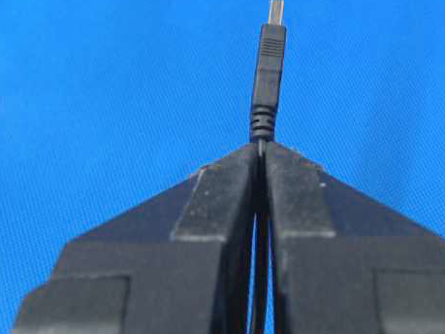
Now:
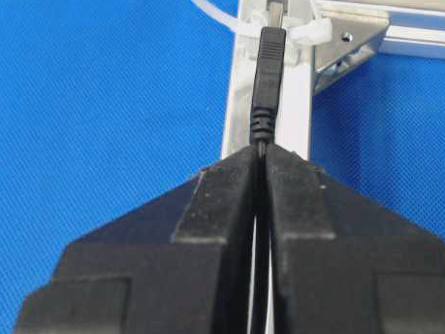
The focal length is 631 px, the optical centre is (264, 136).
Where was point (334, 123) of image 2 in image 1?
out of view
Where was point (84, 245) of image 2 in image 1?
on the gripper
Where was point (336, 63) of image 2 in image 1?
out of view
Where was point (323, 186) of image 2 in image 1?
on the gripper
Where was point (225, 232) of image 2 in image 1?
on the gripper
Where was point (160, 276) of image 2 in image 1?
on the gripper
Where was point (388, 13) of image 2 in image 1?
out of view
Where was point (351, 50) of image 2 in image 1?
out of view
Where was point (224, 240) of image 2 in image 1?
on the gripper
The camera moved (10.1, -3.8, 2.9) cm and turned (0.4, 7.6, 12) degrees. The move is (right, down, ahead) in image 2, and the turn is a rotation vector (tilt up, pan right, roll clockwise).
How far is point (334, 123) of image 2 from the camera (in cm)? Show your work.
Match in image 1: out of view, so can't triangulate
Estimated depth ≈ 22.8 cm
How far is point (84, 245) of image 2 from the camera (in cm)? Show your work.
Match in image 1: it moves with the camera, so can't triangulate
Estimated depth ≈ 9.0 cm
